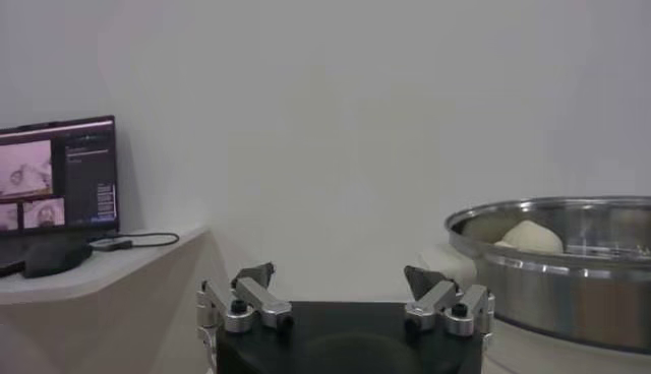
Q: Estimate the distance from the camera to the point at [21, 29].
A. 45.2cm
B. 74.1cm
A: B. 74.1cm
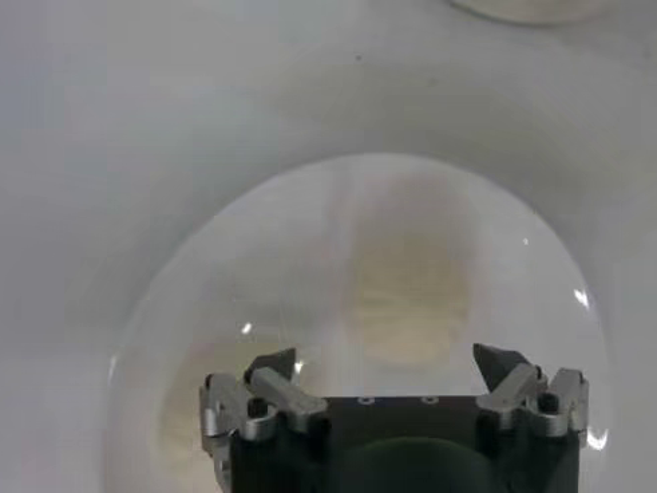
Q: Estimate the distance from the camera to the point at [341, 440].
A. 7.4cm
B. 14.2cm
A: B. 14.2cm
